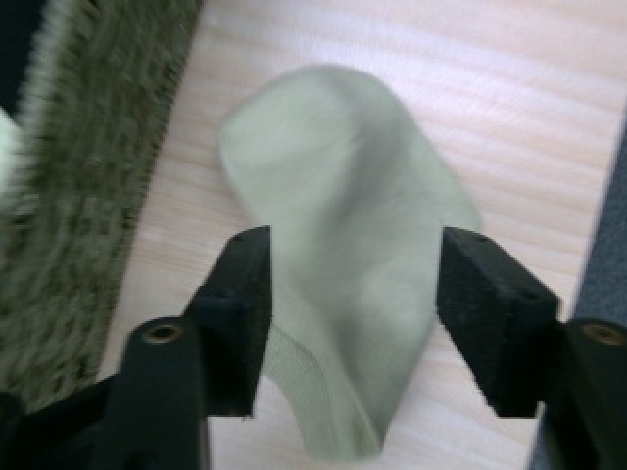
1. Tell me how much more distant the pale green fabric sock at column 349, row 243 is than point column 89, row 402. (Unit: metres)
0.092 m
2. Tell me how much more distant the light wooden table at column 514, row 89 is than point column 22, row 245. (Unit: metres)
0.053 m
3. depth of point column 496, row 32
(Unit: metres)
0.156 m
4. Please give distance of the pale green fabric sock at column 349, row 243 from the light wooden table at column 514, row 89. (Unit: metres)
0.084 m
5. Depth of point column 198, row 149 from the viewer? (Unit: metres)
0.162 m
